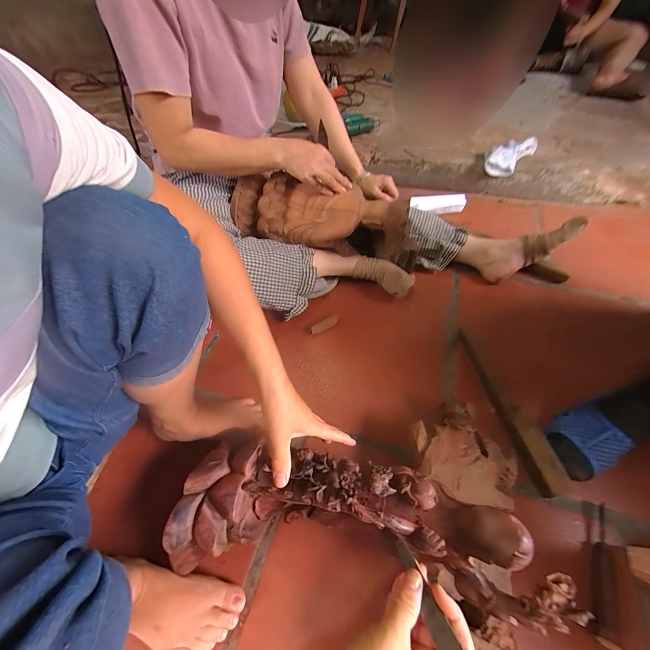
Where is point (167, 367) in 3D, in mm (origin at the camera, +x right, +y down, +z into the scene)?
(-148, 40, 273)

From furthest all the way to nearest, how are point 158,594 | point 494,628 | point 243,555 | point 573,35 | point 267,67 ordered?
point 573,35 → point 267,67 → point 243,555 → point 158,594 → point 494,628

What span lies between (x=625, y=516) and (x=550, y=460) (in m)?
0.133

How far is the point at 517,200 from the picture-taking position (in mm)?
985

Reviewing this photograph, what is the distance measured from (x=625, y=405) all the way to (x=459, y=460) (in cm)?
32.5

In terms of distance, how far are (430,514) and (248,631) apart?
291 mm

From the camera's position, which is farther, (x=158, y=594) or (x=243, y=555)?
(x=243, y=555)

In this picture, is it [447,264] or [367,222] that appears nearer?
[367,222]

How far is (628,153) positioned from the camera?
1.067m

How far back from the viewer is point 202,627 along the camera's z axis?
1.182 feet

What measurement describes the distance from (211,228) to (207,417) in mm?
299

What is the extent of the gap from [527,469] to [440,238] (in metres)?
0.539

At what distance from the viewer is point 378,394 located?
0.572 metres

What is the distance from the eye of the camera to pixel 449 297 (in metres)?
0.745

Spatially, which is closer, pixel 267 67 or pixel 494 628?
pixel 494 628

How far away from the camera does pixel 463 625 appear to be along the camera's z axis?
0.783 ft

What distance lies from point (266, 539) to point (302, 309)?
0.420 metres

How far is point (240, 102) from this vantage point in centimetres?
60.7

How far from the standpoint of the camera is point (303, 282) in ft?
2.104

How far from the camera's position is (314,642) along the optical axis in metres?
0.371

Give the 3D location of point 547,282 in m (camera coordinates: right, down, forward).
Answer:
(0.567, -0.108, 0.741)

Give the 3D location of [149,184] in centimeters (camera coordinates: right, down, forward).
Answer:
(-14.9, -11.9, 24.7)

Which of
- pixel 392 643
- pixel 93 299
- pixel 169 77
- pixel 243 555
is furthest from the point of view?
pixel 169 77
